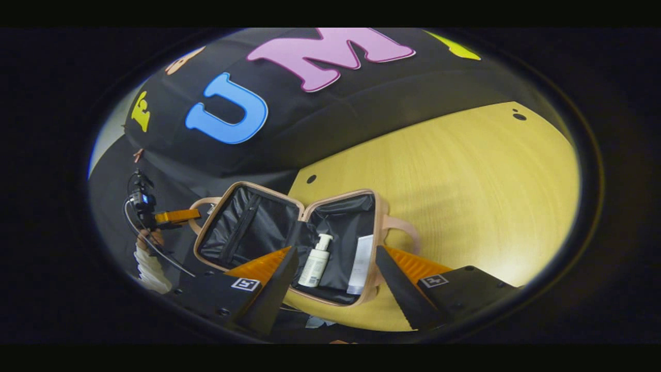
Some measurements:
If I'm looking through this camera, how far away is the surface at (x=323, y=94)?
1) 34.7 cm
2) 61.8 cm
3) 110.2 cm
1

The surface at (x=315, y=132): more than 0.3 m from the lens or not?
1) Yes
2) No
1

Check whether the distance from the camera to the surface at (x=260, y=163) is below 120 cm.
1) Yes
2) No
1

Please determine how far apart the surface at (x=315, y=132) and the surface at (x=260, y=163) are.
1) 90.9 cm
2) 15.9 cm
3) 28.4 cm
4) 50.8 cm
3

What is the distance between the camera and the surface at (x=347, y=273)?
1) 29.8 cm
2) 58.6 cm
1

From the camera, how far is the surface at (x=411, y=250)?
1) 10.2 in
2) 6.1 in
1

